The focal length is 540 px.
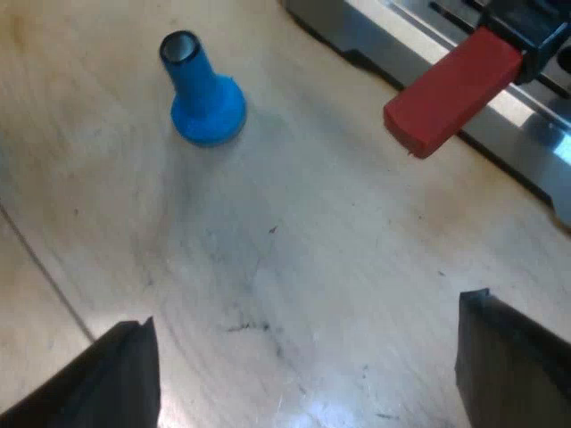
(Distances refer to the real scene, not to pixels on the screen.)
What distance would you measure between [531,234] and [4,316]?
32.4cm

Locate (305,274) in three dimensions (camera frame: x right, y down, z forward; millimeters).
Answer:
(7, 31, 328)

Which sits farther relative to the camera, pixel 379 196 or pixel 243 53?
pixel 243 53

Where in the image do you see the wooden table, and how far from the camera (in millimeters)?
(294,401), 301 millimeters

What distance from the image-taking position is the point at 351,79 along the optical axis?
0.38 metres

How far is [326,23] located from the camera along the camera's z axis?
359mm

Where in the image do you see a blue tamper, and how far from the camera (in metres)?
(206, 94), 0.340 metres

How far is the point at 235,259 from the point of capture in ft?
1.11

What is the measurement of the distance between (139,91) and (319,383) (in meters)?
0.24

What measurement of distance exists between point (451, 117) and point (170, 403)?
22.3 centimetres

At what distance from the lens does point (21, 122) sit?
1.310 ft

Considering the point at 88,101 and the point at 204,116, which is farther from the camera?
the point at 88,101

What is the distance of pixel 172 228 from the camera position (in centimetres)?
35.1

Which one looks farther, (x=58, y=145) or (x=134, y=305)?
(x=58, y=145)

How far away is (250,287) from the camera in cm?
32.9

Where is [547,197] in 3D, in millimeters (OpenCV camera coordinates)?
(144, -15, 312)

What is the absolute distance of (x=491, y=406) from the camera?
98mm

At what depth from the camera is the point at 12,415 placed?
72mm

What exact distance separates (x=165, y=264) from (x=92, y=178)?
0.09m
